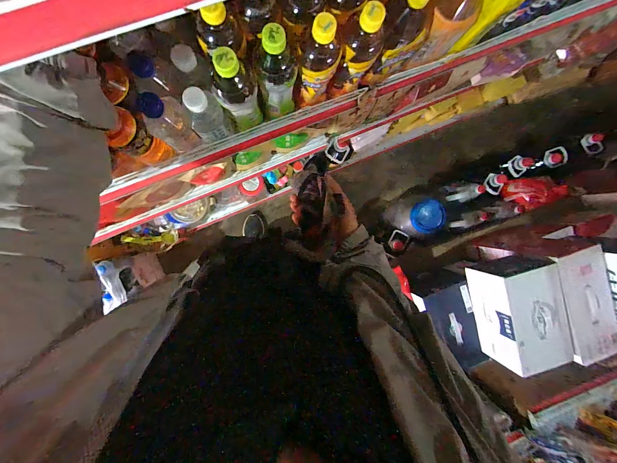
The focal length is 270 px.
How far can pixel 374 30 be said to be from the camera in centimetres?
37.4

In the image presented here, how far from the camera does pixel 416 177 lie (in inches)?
57.22

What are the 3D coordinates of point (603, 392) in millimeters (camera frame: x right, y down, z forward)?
(1139, 622, 1051)

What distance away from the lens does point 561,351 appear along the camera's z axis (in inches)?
28.54

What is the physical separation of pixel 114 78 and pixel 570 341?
115.3 centimetres

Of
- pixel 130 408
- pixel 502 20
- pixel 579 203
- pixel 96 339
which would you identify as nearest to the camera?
pixel 130 408

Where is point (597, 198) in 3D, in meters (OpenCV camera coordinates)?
(1.000, -0.113, 0.942)

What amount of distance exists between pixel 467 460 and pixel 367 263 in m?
0.289

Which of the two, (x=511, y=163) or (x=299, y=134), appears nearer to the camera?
(x=299, y=134)

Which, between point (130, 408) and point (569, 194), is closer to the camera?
point (130, 408)

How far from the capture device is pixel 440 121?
1285 millimetres

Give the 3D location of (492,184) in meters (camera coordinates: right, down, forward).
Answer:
(0.891, -0.228, 1.319)

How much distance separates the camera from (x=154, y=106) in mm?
424

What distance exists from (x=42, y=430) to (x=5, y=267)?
0.565 feet

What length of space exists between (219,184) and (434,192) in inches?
43.85

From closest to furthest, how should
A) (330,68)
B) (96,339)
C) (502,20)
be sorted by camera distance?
(96,339) < (330,68) < (502,20)

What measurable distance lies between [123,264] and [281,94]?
42.62 inches

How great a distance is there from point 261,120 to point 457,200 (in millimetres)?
1168

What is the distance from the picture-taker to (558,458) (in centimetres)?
99.9

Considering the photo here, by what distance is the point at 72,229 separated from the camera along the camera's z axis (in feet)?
1.086

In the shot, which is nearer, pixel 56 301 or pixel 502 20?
pixel 56 301

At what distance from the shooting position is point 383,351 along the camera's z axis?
0.305 m

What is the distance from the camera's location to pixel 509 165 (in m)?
1.392
